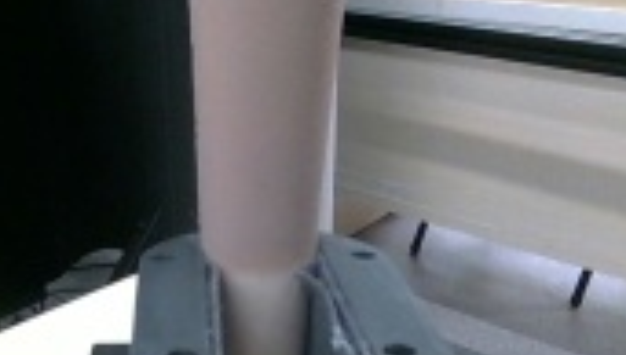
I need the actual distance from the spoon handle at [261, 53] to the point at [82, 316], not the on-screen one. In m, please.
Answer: 0.580
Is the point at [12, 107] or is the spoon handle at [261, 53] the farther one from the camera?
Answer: point at [12, 107]
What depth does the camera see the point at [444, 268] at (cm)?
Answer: 214.7
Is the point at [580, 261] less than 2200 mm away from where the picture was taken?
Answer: yep
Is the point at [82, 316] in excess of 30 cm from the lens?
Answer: yep
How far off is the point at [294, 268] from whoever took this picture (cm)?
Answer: 9.5
